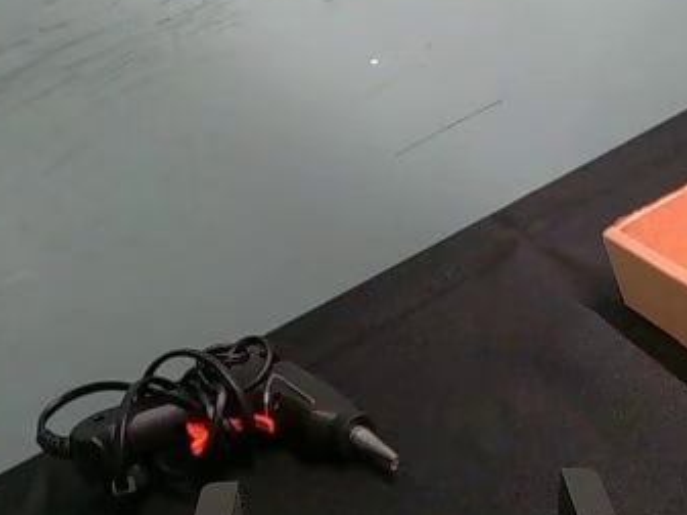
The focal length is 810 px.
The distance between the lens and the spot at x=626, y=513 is 0.277 meters.
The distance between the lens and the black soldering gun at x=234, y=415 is 0.364 meters.
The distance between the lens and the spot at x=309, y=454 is 0.365 meters.
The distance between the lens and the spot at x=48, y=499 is 0.411 meters.
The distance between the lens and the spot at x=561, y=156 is 0.797 meters.
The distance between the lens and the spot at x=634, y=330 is 0.351 meters.
